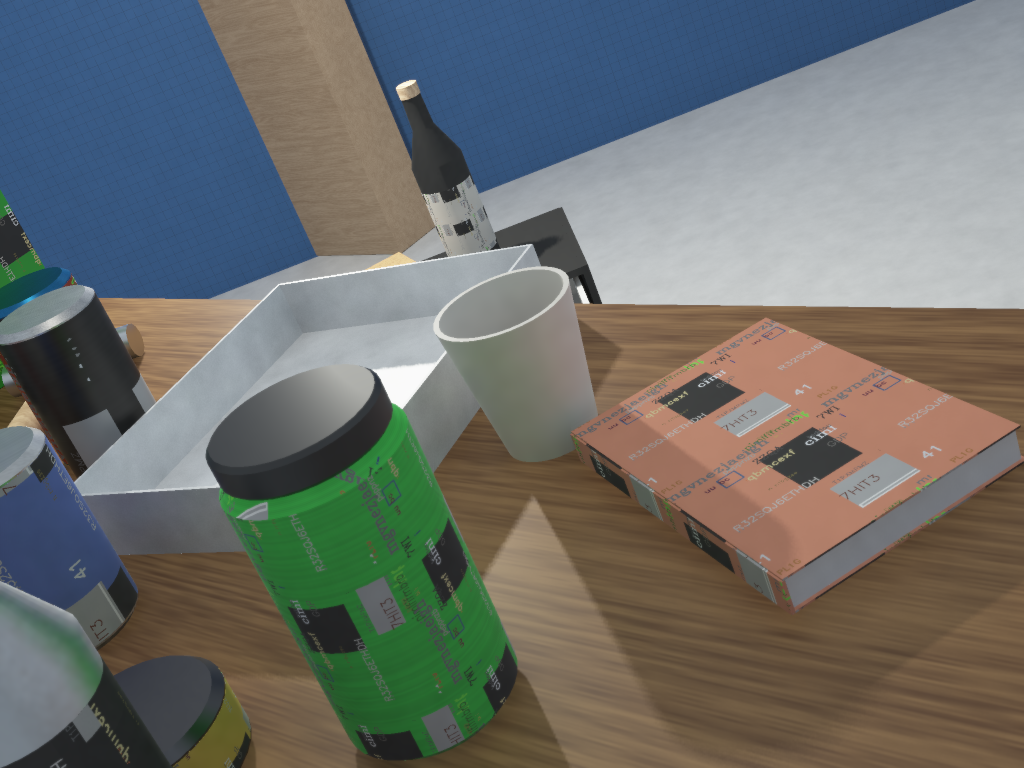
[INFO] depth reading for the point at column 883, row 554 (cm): 54.7
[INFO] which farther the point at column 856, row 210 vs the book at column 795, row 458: point at column 856, row 210
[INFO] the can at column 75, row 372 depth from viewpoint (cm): 81.3
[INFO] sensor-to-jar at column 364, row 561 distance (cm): 49.1
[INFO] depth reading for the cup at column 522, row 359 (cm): 66.8
